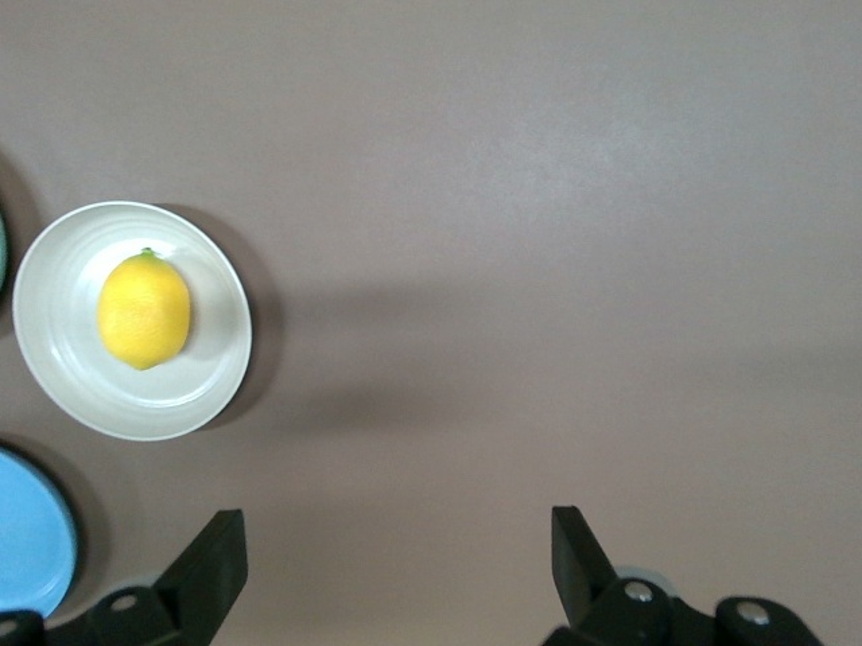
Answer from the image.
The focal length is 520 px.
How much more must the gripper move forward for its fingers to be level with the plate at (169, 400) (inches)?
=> ~11.2 in.
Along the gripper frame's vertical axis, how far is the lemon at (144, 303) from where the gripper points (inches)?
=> Up by 2.0 in.
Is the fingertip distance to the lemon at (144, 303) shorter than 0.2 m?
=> Nope.
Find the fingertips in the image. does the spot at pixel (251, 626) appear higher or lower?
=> Lower.
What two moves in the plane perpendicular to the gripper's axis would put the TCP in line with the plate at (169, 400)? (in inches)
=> Left by 8.5 in; down by 1.5 in.
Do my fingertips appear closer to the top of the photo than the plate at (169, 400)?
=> Nope.
